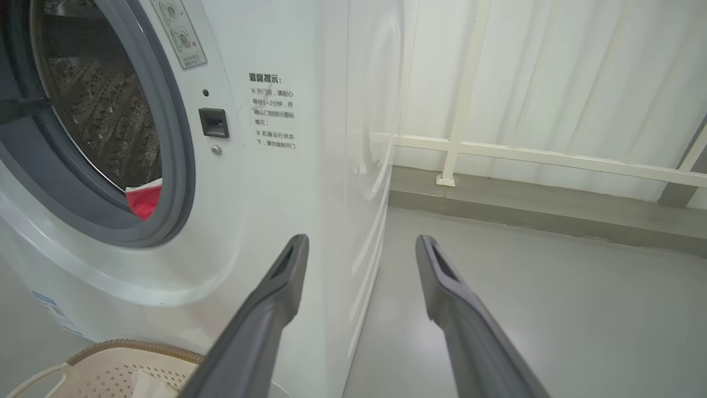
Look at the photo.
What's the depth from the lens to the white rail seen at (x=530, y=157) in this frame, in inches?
35.3 in.
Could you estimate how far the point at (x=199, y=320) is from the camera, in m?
0.314 m.
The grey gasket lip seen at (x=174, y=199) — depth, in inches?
10.0 in.
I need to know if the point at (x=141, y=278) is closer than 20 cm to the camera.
No.
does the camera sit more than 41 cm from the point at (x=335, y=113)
No.
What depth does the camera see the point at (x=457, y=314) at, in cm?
6.9 cm.
